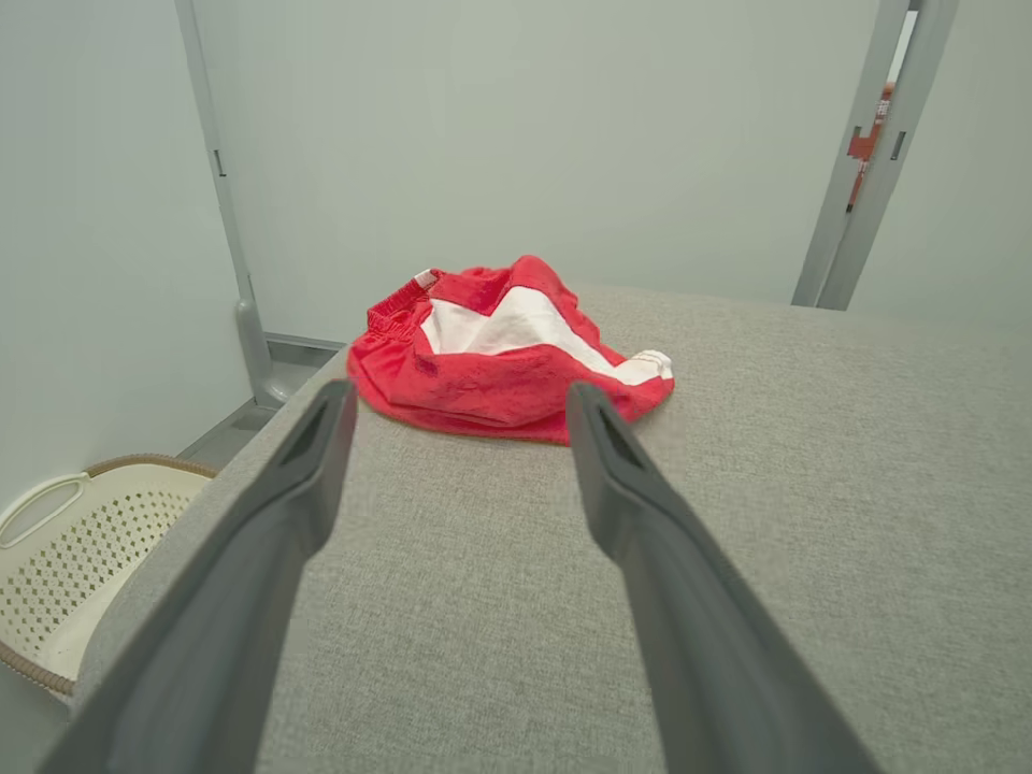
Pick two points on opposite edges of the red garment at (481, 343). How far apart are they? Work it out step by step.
Physical size ≈ 23.4 cm
Endpoints: (365, 332), (668, 361)
Size in the image = √((668 − 365)² + (361 − 332)²) = 304 px
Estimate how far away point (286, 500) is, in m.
0.075
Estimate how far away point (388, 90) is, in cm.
78.8
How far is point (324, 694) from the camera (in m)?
0.210
